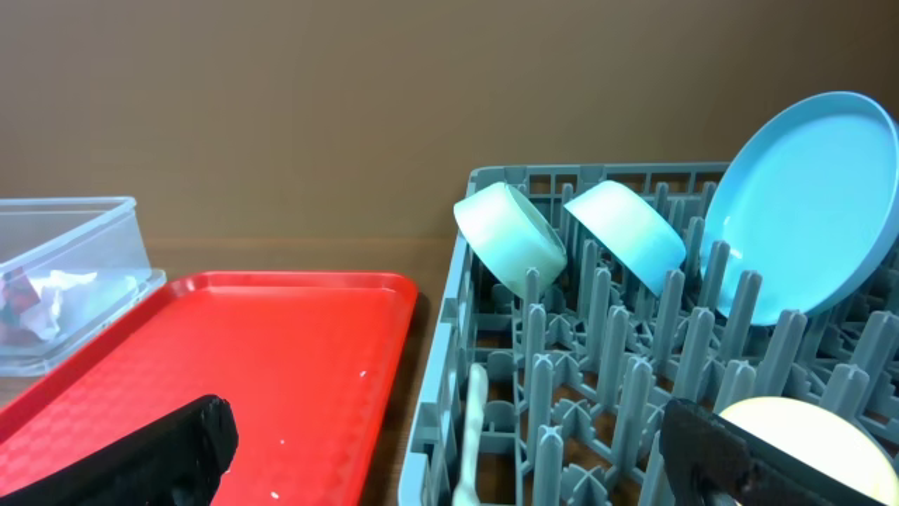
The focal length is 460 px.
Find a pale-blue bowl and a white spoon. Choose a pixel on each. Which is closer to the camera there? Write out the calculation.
Pale-blue bowl: pixel (627, 231), depth ≈ 36.8 cm
White spoon: pixel (475, 420), depth ≈ 29.9 cm
Compare the depths: 29.9 < 36.8
Answer: white spoon
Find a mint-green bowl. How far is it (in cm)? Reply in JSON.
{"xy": [509, 235], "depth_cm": 37.1}
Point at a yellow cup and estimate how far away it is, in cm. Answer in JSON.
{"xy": [801, 443], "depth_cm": 16.2}
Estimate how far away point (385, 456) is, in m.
0.309
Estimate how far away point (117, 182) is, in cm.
65.8
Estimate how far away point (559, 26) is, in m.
0.512
